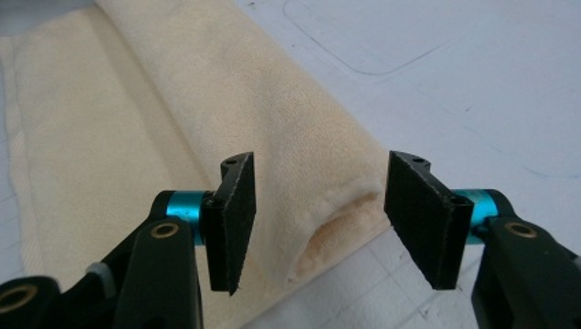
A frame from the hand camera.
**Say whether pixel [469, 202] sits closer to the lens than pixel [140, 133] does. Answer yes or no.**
Yes.

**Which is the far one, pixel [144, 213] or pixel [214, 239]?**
Pixel [144, 213].

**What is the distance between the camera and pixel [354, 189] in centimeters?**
Approx. 12.5 centimetres.

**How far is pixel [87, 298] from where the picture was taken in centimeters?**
Approx. 5.9 centimetres.

